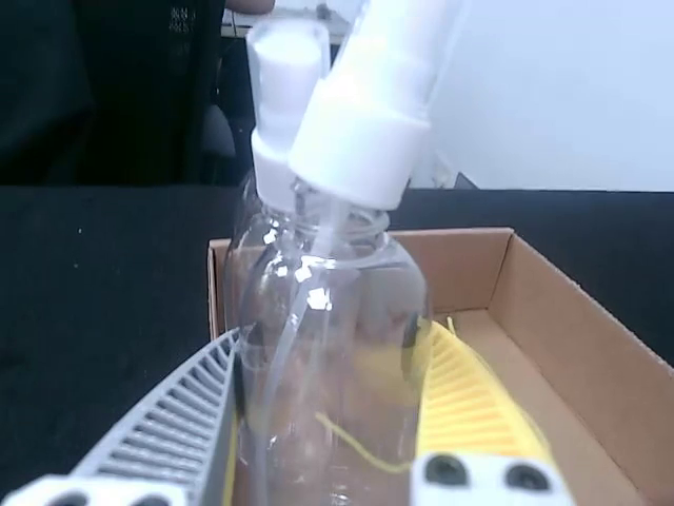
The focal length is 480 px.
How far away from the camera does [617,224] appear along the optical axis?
446mm

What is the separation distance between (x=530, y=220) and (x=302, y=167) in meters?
0.388

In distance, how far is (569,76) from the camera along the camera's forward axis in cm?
92.2

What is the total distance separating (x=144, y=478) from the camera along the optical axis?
76 millimetres

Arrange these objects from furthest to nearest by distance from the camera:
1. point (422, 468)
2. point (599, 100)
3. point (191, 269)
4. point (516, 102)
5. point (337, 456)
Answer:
point (516, 102) → point (599, 100) → point (191, 269) → point (337, 456) → point (422, 468)

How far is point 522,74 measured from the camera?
1060 mm

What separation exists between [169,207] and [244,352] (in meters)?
0.289

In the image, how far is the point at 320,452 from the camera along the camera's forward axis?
0.102 meters

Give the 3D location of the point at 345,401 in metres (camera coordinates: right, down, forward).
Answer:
(0.004, 0.031, 0.098)

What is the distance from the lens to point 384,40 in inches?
3.01

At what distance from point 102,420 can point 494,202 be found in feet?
1.221

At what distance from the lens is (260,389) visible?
0.102 meters

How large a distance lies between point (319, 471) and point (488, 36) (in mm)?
1272

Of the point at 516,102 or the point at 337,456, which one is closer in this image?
the point at 337,456

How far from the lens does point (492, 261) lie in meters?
0.272

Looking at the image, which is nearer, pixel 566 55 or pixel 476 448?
pixel 476 448

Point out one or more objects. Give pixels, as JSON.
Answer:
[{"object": "clear bottle", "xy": [317, 348]}]

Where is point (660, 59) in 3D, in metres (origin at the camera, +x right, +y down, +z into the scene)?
(0.514, -0.288, 0.731)
